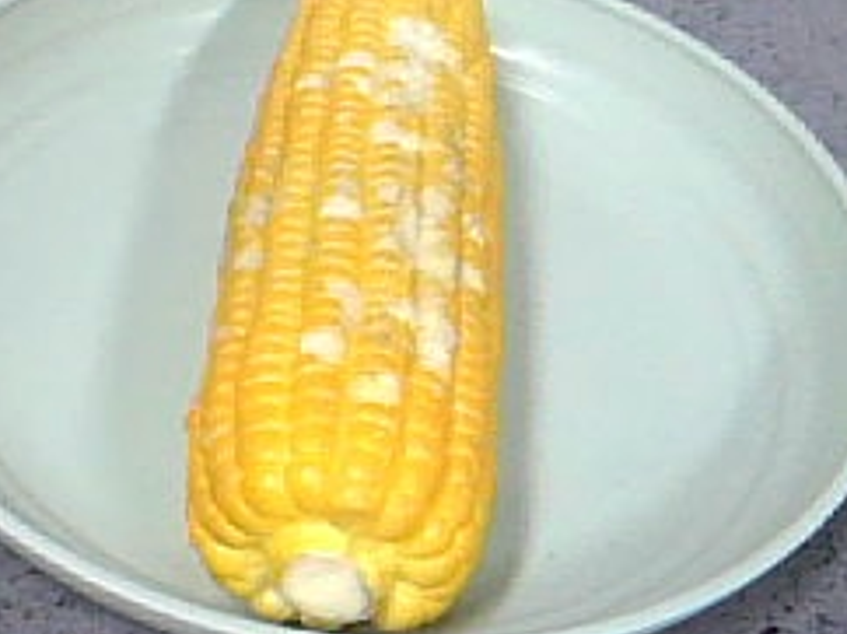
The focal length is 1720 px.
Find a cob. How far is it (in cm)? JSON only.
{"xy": [344, 415], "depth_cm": 27.3}
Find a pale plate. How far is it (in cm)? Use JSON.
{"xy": [26, 222], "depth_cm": 35.7}
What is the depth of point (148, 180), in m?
0.37
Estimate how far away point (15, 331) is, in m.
0.34
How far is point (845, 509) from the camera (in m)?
0.33
